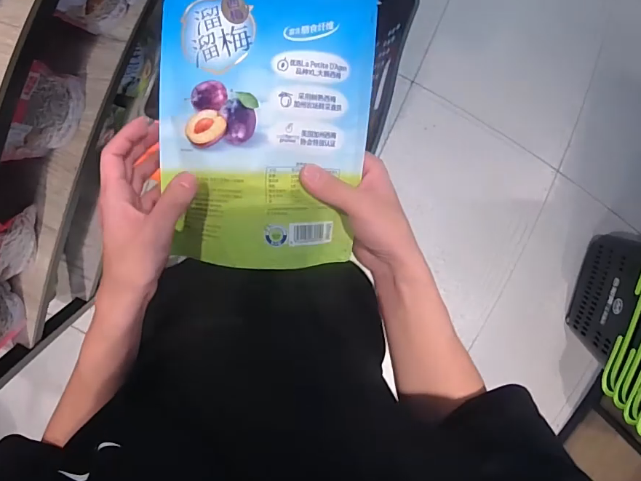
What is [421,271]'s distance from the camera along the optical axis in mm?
374

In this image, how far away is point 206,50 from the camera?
32.2 centimetres

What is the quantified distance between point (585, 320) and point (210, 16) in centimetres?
160.2

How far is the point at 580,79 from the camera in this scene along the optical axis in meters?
1.330

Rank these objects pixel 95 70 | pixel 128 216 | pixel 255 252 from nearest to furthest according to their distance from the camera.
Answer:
pixel 128 216, pixel 255 252, pixel 95 70

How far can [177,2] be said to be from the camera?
31.8 centimetres

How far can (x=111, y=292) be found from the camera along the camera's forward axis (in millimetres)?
312

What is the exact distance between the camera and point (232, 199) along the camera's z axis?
342 mm

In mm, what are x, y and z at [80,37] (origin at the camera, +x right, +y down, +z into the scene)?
(-462, -398, 722)

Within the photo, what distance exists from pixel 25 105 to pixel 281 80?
544mm

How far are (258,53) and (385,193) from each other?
15.0 centimetres

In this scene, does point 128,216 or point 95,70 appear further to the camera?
point 95,70

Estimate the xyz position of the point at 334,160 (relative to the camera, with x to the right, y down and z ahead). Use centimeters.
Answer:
(1.2, -6.3, 35.5)

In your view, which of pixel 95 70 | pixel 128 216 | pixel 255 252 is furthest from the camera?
pixel 95 70

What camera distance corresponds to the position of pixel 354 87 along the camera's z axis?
342 millimetres

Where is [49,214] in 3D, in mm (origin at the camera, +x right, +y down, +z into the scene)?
(-565, -52, 816)

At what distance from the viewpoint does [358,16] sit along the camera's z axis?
326 mm

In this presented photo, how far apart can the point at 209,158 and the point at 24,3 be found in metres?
0.368

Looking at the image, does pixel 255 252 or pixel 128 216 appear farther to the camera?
pixel 255 252

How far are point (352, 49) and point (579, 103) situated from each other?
55.59 inches

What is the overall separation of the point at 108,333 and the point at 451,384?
0.302 m

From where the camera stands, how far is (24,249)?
76.1 centimetres
